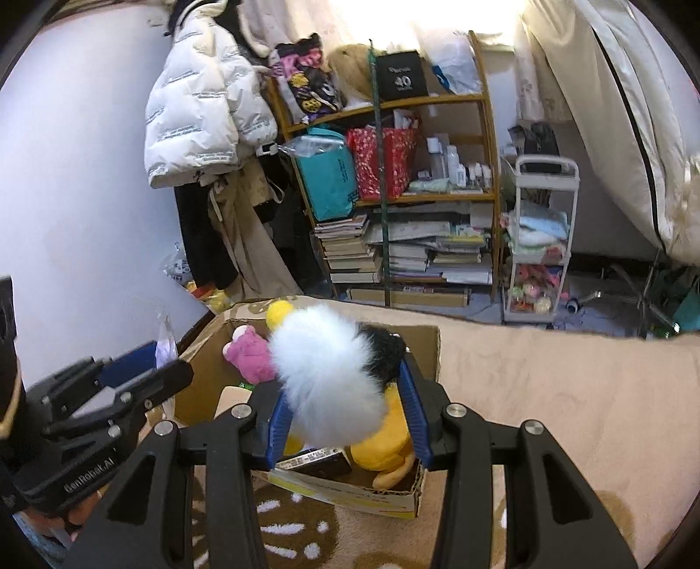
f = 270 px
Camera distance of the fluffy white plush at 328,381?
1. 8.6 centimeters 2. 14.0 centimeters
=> 1.
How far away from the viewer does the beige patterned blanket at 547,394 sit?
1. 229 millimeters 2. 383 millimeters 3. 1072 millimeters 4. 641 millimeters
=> 1.
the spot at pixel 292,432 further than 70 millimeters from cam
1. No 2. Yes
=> 2.
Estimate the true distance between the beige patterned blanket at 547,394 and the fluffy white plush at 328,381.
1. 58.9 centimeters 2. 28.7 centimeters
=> 2.
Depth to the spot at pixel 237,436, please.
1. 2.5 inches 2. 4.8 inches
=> 1.
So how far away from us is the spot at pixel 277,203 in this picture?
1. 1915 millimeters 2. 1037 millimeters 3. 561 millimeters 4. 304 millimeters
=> 2.
